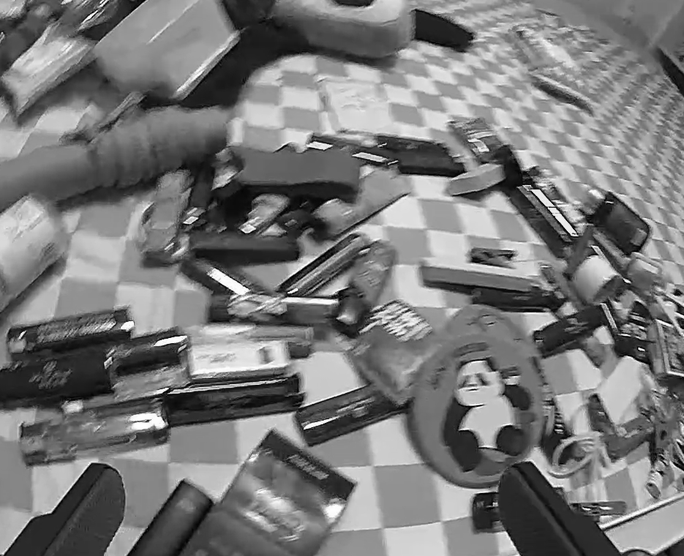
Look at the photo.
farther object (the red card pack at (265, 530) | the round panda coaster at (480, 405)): The round panda coaster
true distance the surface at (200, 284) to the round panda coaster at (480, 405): 20.0 cm
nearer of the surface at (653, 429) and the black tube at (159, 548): The black tube at (159, 548)
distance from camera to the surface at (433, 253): 36.8 cm
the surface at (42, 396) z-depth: 19.8 cm
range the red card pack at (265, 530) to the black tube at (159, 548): 5.4 cm
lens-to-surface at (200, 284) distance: 28.9 cm
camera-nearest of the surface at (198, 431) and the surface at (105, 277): The surface at (198, 431)
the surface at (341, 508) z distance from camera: 20.8 cm
